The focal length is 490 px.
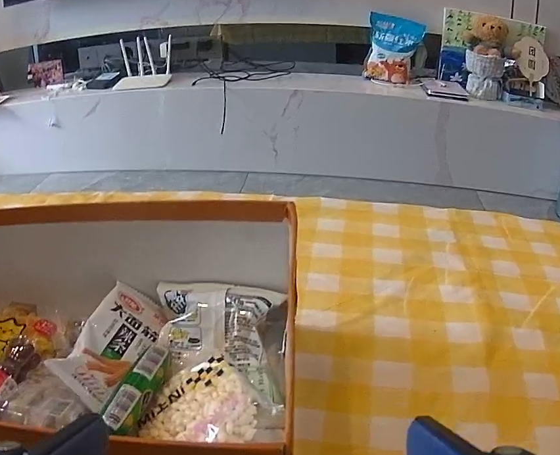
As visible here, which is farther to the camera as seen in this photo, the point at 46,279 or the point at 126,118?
the point at 126,118

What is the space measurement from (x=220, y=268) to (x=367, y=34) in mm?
1500

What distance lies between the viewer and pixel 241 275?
0.382 m

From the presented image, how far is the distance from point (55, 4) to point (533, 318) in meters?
1.960

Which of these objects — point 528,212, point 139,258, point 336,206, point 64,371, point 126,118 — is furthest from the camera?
point 126,118

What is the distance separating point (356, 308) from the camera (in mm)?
426

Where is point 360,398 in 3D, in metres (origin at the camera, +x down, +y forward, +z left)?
(0.121, 0.337, -0.059)

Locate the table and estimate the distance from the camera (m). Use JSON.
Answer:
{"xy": [497, 334], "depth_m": 0.393}

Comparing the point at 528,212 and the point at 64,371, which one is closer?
the point at 64,371

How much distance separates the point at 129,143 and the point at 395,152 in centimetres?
90.5

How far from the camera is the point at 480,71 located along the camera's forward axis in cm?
151.3

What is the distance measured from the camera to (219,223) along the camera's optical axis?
36.3 centimetres

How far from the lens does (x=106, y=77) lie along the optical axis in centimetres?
171.1

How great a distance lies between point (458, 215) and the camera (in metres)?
0.581

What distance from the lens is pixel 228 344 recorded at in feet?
1.086

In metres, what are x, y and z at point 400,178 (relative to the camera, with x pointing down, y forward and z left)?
(-0.170, 1.619, -0.401)

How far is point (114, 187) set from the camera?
5.314 ft

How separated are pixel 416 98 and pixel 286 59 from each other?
0.510m
